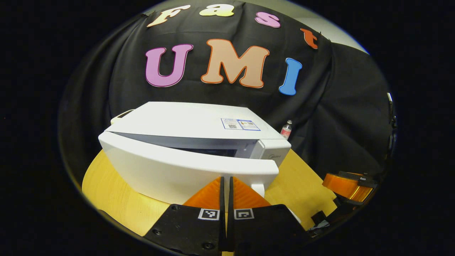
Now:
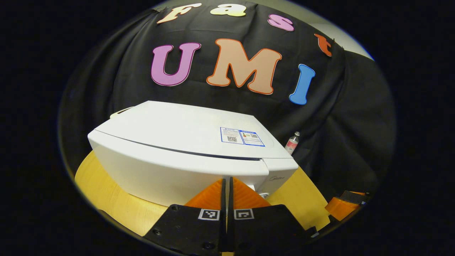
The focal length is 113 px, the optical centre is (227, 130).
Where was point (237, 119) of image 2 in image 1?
[234, 111]
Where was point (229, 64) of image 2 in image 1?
[221, 63]
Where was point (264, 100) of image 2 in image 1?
[256, 93]
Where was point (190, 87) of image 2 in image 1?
[185, 86]
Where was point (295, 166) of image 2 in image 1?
[289, 145]
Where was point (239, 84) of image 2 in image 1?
[231, 80]
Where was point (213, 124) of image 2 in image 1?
[213, 116]
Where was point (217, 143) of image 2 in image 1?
[220, 130]
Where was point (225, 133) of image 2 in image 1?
[226, 123]
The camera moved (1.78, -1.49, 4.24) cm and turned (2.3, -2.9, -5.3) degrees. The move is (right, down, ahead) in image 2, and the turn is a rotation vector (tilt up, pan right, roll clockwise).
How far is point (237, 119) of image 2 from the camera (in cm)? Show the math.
Same point in image 1: (234, 111)
Lens distortion: small
With the camera's turn undone = (234, 111) rotated by (-2.3, 2.9, 5.3) degrees = (241, 117)
Parallax in x = 241 − 237 = 4 px, too small to triangulate
Depth by eye ≈ 30.4 cm
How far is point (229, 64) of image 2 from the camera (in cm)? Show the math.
Same point in image 1: (221, 63)
Lens distortion: too large to triangulate
Depth by eye ≈ 45.1 cm
